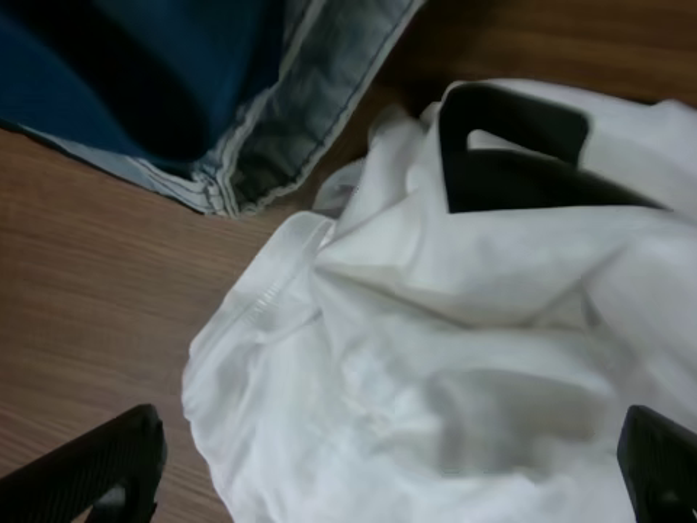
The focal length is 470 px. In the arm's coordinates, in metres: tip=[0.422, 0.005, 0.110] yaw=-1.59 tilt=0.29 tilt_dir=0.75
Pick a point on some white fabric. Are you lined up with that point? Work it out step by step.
White fabric: pixel (471, 305)
Spot straight below the gripper: (445, 281)
Offset right in the image ~ 0.011 m
Offset up in the image ~ -0.011 m
Image right, in the arm's axes = (cos(yaw), sin(yaw)) = (cos(-1.59), sin(-1.59)) = (-0.019, -1.000)
Image up, in the arm's axes = (-sin(yaw), cos(yaw)) = (1.000, -0.019)
Move = offset right * image right + offset up * image up = 0.011 * (-0.019, -1.000) + (-0.011) * (1.000, -0.019) = (-0.011, -0.011) m
Target = tip + move = (0.422, 0.005) + (-0.011, -0.011) = (0.411, -0.006) m
Length of the move = sqrt((-0.011)**2 + (-0.011)**2) = 0.016 m
Lined up (within 0.02 m)? 0.016 < 0.02, so yes
